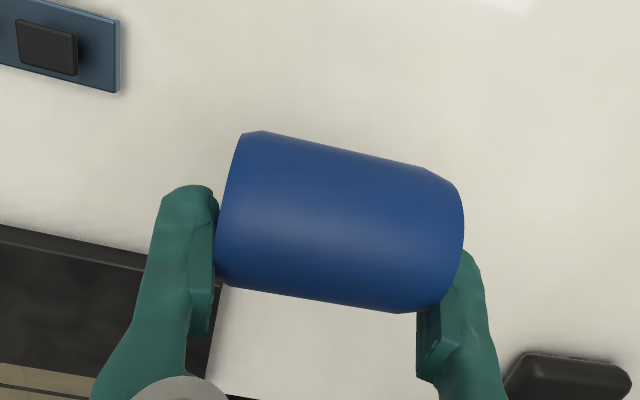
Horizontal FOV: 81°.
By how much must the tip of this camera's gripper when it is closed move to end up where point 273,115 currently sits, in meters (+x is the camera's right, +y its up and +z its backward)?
(-0.029, 0.066, -0.107)

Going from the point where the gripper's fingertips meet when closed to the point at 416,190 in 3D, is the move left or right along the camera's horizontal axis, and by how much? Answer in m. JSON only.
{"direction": "right", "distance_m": 0.024}

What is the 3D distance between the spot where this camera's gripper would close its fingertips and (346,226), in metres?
0.035

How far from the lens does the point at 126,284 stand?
276mm

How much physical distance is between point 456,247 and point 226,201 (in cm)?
5.7

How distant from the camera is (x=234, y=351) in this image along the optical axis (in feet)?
1.113

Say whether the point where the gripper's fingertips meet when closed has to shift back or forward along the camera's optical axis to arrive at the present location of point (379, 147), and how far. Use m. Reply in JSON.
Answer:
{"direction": "forward", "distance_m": 0.117}

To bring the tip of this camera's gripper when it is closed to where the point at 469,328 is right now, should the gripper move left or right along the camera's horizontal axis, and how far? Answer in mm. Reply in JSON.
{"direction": "right", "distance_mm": 37}

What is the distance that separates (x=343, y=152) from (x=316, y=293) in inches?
1.47

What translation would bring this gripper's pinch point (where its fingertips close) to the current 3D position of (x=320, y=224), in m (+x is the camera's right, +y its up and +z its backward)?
(-0.001, 0.008, 0.035)

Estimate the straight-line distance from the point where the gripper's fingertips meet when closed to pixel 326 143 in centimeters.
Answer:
12.6

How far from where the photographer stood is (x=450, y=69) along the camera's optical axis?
21.5 cm

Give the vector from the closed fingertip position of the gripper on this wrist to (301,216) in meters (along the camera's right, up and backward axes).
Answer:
(-0.005, 0.010, 0.036)

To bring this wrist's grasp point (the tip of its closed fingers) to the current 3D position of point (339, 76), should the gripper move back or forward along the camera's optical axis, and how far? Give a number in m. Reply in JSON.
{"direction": "forward", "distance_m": 0.095}

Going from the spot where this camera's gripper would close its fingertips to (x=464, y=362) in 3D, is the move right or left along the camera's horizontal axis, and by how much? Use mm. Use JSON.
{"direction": "right", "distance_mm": 32}

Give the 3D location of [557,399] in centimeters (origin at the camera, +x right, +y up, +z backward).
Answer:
(20.6, -17.3, -32.8)

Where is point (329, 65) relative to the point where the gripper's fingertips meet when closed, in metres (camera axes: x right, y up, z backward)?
(0.005, 0.091, -0.092)

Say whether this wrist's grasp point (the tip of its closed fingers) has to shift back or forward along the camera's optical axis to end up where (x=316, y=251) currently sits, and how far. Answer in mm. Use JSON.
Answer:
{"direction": "back", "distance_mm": 34}

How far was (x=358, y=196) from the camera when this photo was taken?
90 mm

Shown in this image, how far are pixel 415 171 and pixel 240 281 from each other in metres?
0.054
